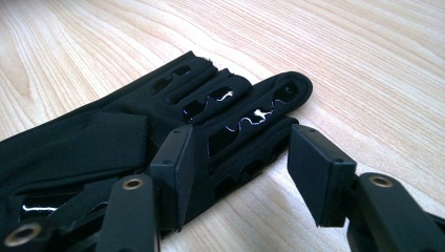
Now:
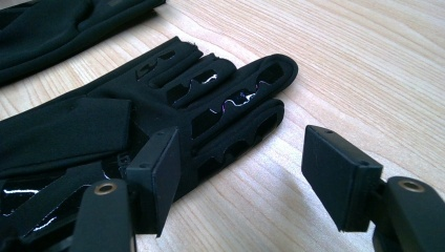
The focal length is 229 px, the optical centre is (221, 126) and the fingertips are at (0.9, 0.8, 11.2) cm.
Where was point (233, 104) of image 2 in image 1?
[249, 122]
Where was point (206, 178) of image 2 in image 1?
[222, 197]
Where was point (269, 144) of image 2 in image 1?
[284, 162]
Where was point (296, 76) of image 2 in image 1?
[311, 94]
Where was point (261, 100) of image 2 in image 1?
[277, 118]
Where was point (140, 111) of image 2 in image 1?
[156, 128]
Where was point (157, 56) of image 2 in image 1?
[172, 71]
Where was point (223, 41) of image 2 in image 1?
[236, 56]
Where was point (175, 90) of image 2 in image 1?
[191, 107]
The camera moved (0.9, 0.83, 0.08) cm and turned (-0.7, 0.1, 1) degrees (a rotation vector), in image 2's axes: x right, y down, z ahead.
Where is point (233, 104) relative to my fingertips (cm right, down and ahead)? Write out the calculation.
Match in image 1: (249, 122)
Lens distortion: small
With the camera's turn undone = (249, 122) rotated by (0.7, -0.1, -1) degrees = (249, 119)
Disparity in x = 249 − 233 = 16 px
Pixels from centre = 249 − 221 = 28 px
Depth = (focal length × move right − pixels from centre × move ahead) / disparity = (229 × 0.9 − 28 × 0.08) / 16 = (206.1 − 2.24) / 16 = 203.86 / 16 = 12.7 cm
Right of the camera = (x − centre x) × depth / focal length = (233 − 221) × 12.7 / 229 = 0.7 cm
Down from the camera = (y − centre y) × depth / focal length = (104 − 126) × 12.7 / 229 = -1.2 cm
Offset = (right, down, depth) − fingertips = (0.7, -1.2, 12.7) − (0.9, 0.8, 11.2) = (-0.2, -2.0, 1.5) cm
Between the fingers? no
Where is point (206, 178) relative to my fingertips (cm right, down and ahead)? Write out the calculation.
Match in image 1: (222, 197)
Lens distortion: small
With the camera's turn undone = (222, 197) rotated by (0.7, -0.1, -1) degrees = (223, 194)
Disparity in x = 223 − 206 = 17 px
Pixels from centre = 223 − 221 = 2 px
Depth = (focal length × move right − pixels from centre × move ahead) / disparity = (229 × 0.9 − 2 × 0.08) / 17 = (206.1 − 0.16) / 17 = 205.94 / 17 = 12.1 cm
Right of the camera = (x − centre x) × depth / focal length = (206 − 221) × 12.1 / 229 = -0.8 cm
Down from the camera = (y − centre y) × depth / focal length = (178 − 126) × 12.1 / 229 = 2.7 cm
Offset = (right, down, depth) − fingertips = (-0.8, 2.7, 12.1) − (0.9, 0.8, 11.2) = (-1.7, 1.9, 0.9) cm
Between the fingers? no
